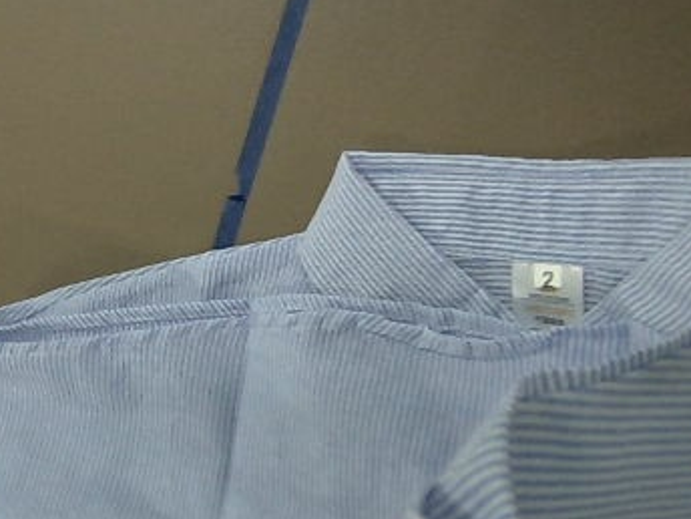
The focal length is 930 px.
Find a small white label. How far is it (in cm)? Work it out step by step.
Pixel: (547, 288)
Edge pixels: (513, 293), (581, 293)
Size in pixels = 581 - 513 = 68 px
True size ≈ 2.2 cm
Depth = focal length · true size / size in pixels = 930 · 2.2 / 68 = 30.1 cm
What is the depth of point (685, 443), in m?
0.208
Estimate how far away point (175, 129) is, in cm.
39.6
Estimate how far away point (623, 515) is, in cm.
20.0
